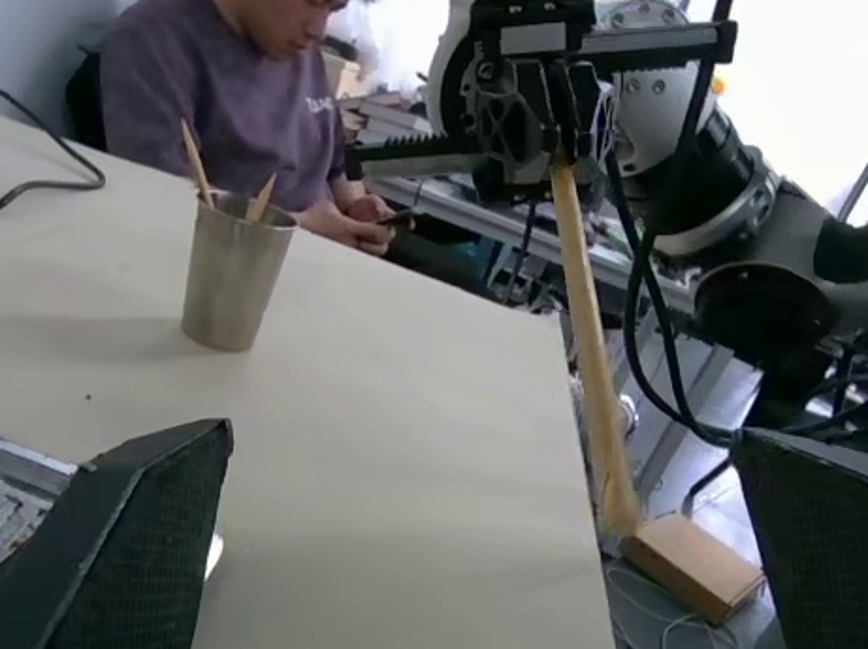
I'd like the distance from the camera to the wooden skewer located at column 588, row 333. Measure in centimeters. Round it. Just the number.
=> 18
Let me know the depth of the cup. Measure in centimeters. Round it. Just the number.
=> 44
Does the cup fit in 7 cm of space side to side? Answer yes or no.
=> Yes
